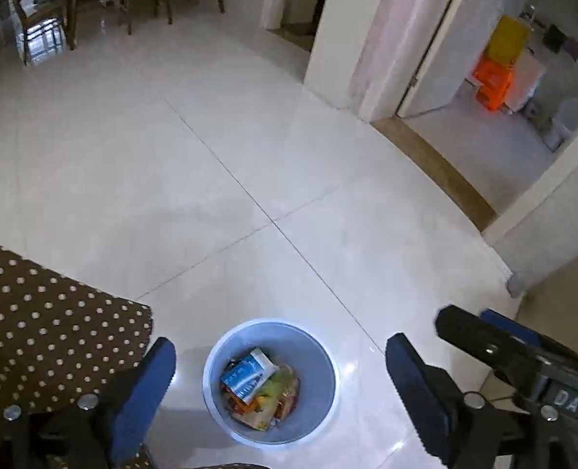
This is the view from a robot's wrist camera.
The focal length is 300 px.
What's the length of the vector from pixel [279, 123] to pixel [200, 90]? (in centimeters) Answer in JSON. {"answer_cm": 50.6}
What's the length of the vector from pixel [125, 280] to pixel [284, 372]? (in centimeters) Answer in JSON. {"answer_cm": 55.2}
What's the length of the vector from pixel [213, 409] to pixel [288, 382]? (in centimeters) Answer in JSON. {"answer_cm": 26.9}
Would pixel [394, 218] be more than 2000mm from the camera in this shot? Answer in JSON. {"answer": false}
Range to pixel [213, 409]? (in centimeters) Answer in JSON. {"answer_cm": 44.7}
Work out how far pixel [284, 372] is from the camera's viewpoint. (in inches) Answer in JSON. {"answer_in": 26.9}
